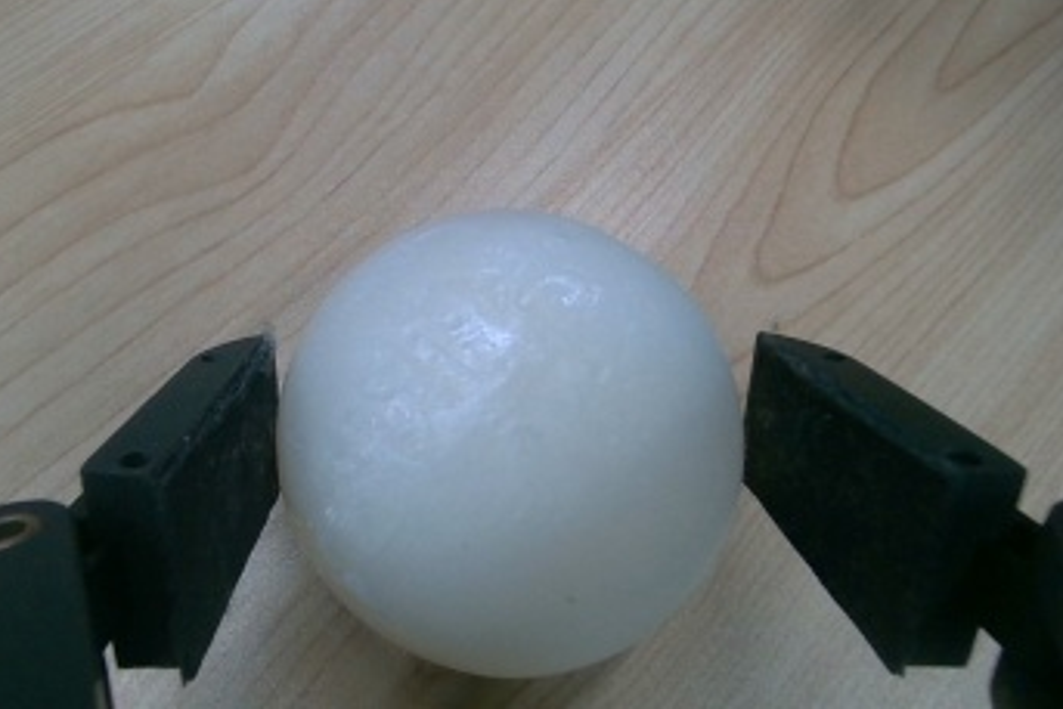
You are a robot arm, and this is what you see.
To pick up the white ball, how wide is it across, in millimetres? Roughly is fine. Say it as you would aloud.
Fifty-four millimetres
